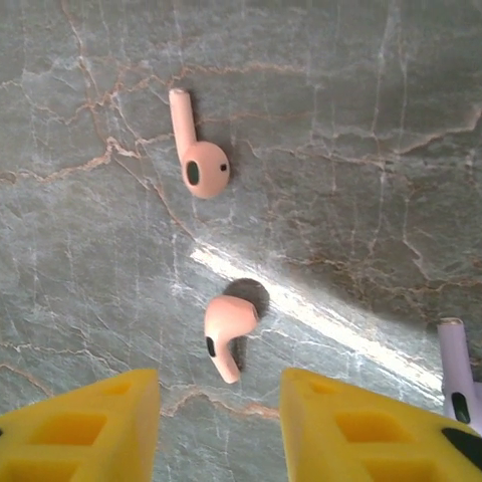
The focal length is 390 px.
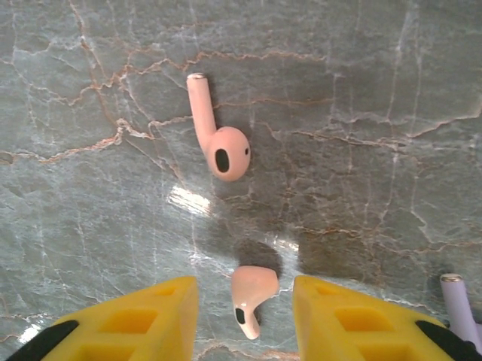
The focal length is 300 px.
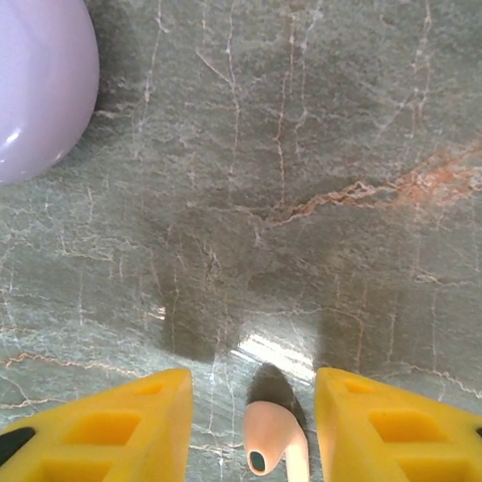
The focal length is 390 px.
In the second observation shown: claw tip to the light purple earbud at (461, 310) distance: 63 millimeters
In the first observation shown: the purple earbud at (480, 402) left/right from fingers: right by 63 millimeters
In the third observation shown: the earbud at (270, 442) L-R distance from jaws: right by 4 millimeters
